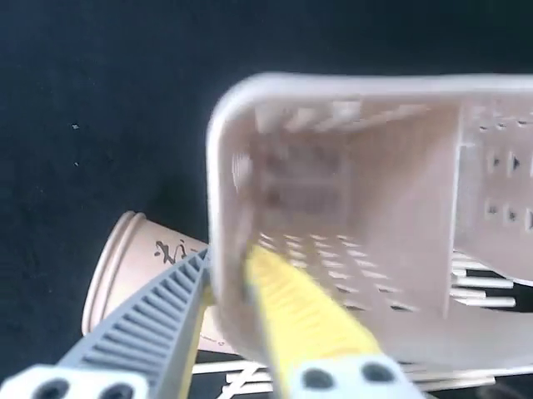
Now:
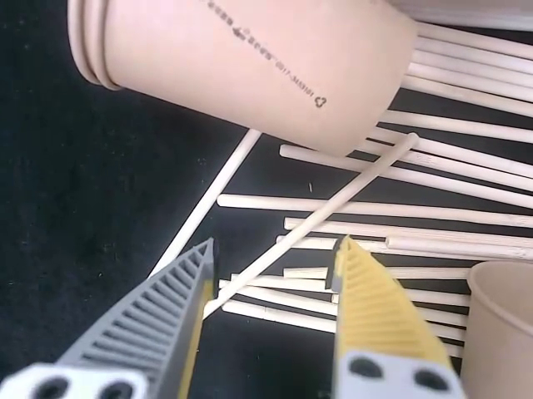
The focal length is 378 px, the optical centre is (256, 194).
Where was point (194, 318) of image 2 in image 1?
on the gripper
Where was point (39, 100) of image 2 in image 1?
[67, 317]
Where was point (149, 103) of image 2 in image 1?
hidden
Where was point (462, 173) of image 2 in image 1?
hidden
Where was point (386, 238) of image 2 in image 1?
hidden
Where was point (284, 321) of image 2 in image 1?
out of view
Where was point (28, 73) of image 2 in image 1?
[59, 301]
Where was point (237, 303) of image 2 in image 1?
out of view
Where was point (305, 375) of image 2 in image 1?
out of view
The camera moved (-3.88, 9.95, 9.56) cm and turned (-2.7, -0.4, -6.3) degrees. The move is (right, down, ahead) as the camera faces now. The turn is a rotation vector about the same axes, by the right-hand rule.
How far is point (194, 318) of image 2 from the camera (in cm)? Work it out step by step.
Same point in image 1: it moves with the camera, so can't triangulate
Depth by eye ≈ 10.2 cm
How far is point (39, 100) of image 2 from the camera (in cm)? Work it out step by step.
Same point in image 1: (67, 317)
Lens distortion: small
With the camera's turn undone = (67, 317) rotated by (2.7, 0.4, 6.3) degrees = (61, 276)
Shift in y = 276 − 100 = 176 px
Pixels from centre = 276 − 194 = 82 px
Depth = (focal length × move down − pixels from centre × move ahead) / shift = (378 × 9.95 − 82 × 9.56) / 176 = (3761.1 − 783.92) / 176 = 2977.18 / 176 = 16.9 cm
